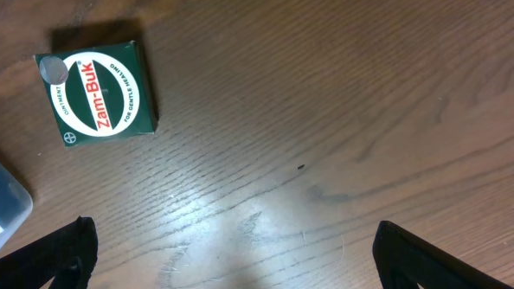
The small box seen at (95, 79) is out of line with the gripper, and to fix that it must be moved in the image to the right.
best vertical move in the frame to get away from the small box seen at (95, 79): down
